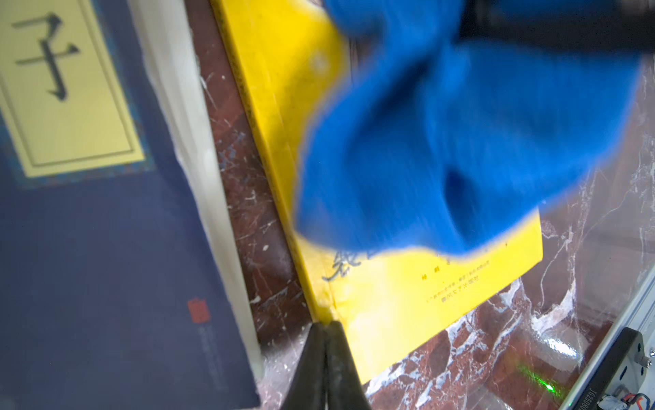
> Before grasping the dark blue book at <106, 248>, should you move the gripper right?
no
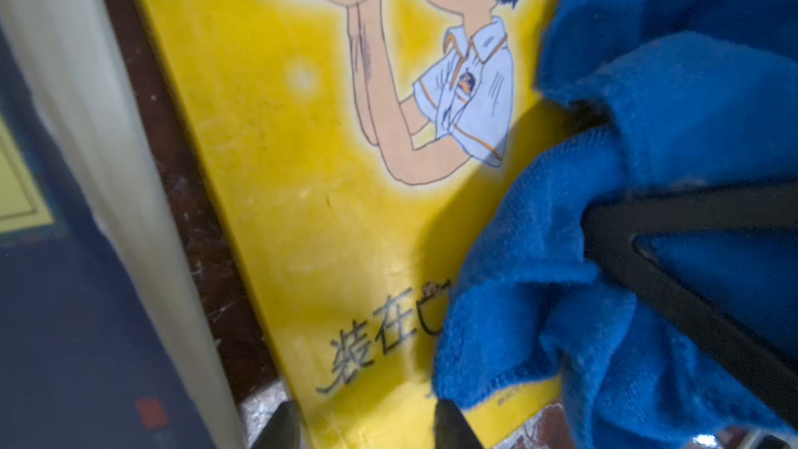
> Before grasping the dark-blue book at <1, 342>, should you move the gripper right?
no
